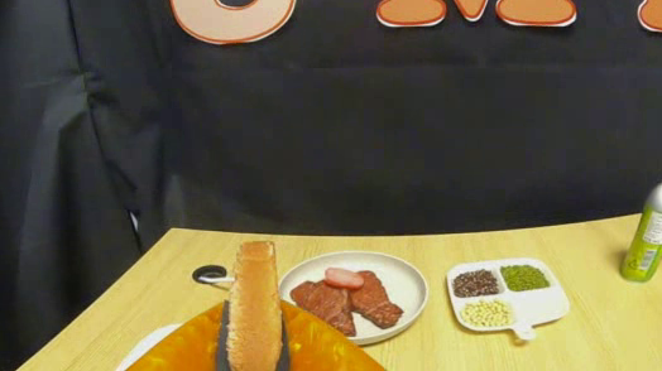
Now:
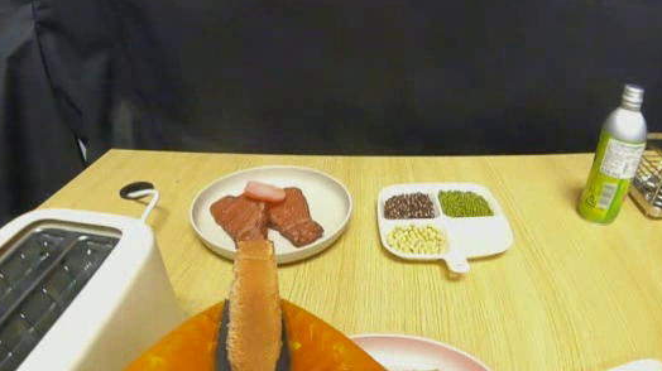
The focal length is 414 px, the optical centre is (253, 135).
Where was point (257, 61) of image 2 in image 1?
[320, 142]
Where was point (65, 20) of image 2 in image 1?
[116, 92]
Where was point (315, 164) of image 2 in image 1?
[383, 247]
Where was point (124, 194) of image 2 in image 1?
[197, 278]
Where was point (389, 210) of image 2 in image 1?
[459, 288]
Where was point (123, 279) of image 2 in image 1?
out of view
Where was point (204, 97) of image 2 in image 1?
[264, 175]
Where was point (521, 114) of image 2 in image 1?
[567, 185]
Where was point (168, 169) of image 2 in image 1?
[238, 252]
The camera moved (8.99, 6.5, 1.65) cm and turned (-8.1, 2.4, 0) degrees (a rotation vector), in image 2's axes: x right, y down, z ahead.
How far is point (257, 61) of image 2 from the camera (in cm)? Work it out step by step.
Match in image 1: (320, 142)
Lens distortion: too large to triangulate
Depth by eye ≈ 78.8 cm
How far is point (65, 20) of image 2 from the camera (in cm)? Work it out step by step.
Match in image 1: (116, 92)
Lens distortion: too large to triangulate
Depth by eye ≈ 86.4 cm
